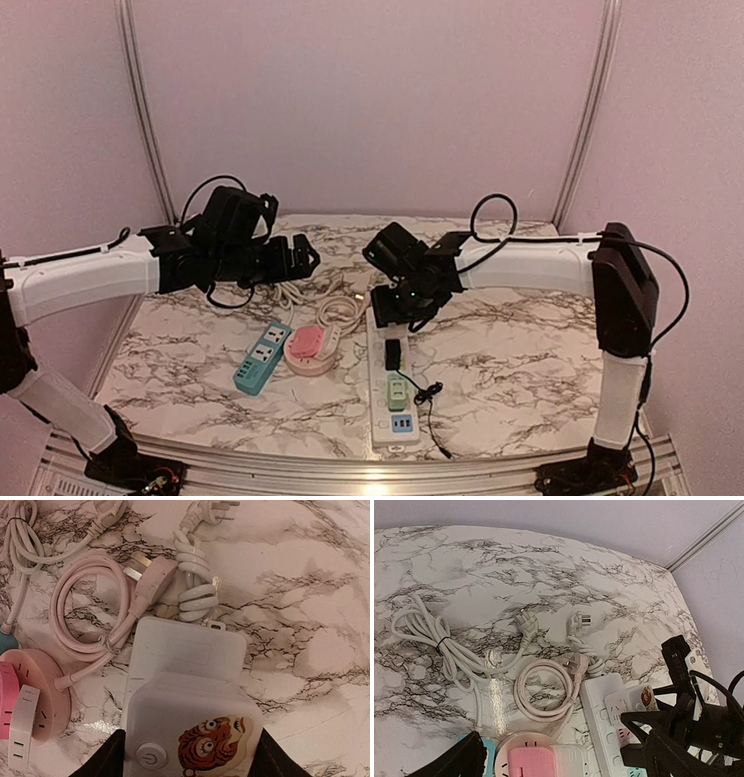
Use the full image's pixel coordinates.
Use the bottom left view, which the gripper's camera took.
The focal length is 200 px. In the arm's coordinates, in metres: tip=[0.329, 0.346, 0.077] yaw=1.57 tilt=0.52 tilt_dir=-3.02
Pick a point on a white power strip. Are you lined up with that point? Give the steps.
White power strip: at (185, 650)
Going straight down, the gripper lands at: (182, 738)
Offset right in the picture: about 0.001 m
Offset up in the picture: about 0.045 m
Picture right, in the arm's axes = (cos(yaw), sin(yaw)) = (cos(1.57), sin(1.57)) = (0.001, 1.000)
Picture up, in the arm's axes = (-sin(yaw), cos(yaw)) = (-1.000, 0.001)
Move = offset right * picture right + offset up * picture up = 0.001 * (0.001, 1.000) + 0.045 * (-1.000, 0.001) = (-0.045, 0.001) m
New position = tip + move = (0.329, 0.346) + (-0.045, 0.001) = (0.284, 0.347) m
Length of the move = sqrt((-0.045)^2 + 0.001^2) = 0.045 m
Lined up (within 0.02 m)? 0.045 >= 0.02, so no
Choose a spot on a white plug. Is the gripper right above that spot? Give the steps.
White plug: at (23, 722)
Going straight down, the gripper lands at: (182, 738)
Offset right in the picture: about -0.106 m
Offset up in the picture: about -0.004 m
Picture right, in the arm's axes = (cos(yaw), sin(yaw)) = (cos(1.57), sin(1.57)) = (0.001, 1.000)
Picture up, in the arm's axes = (-sin(yaw), cos(yaw)) = (-1.000, 0.001)
Move = offset right * picture right + offset up * picture up = -0.106 * (0.001, 1.000) + (-0.004) * (-1.000, 0.001) = (0.004, -0.106) m
New position = tip + move = (0.329, 0.346) + (0.004, -0.106) = (0.333, 0.240) m
Length of the move = sqrt(0.004^2 + (-0.106)^2) = 0.106 m
Lined up (within 0.02 m)? 0.106 >= 0.02, so no
